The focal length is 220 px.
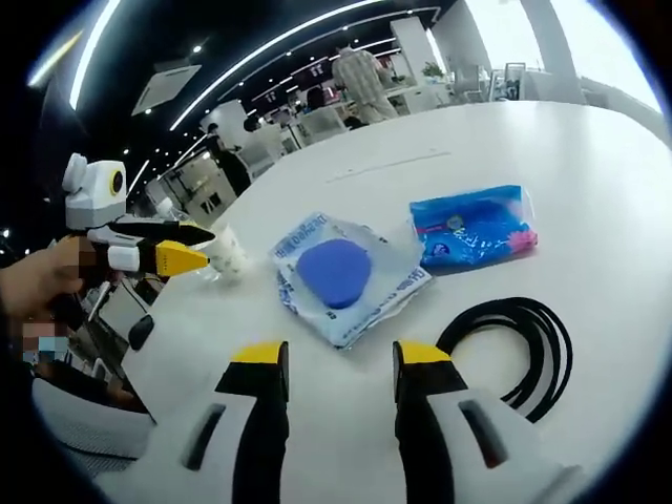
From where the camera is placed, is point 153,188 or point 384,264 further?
point 153,188

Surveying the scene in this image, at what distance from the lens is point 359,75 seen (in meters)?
1.94

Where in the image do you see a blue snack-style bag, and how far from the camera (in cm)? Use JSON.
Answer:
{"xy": [469, 228], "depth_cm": 19.9}

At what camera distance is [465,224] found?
202mm

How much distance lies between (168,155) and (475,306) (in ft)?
21.91

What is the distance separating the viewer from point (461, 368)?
12.4cm

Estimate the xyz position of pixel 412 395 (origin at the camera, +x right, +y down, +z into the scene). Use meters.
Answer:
(0.025, 0.051, 0.061)

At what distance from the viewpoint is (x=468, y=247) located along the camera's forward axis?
19.0cm

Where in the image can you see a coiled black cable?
(516, 341)

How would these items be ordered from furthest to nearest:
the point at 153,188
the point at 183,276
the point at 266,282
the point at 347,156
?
1. the point at 153,188
2. the point at 347,156
3. the point at 183,276
4. the point at 266,282

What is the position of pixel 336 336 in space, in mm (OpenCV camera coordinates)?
(-2, 75, 178)

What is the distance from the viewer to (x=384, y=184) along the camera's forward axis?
38.3 centimetres

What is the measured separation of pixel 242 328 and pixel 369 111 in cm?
271.3

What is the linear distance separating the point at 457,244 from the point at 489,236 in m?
0.04

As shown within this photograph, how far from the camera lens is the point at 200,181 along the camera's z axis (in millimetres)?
4402

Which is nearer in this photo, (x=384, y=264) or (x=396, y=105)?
(x=384, y=264)

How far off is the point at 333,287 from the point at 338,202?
0.698ft

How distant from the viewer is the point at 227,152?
2903mm

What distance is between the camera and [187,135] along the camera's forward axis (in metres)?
4.05

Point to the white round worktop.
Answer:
(588, 158)

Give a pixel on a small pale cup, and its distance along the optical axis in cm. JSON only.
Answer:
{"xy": [230, 253], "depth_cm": 30.5}
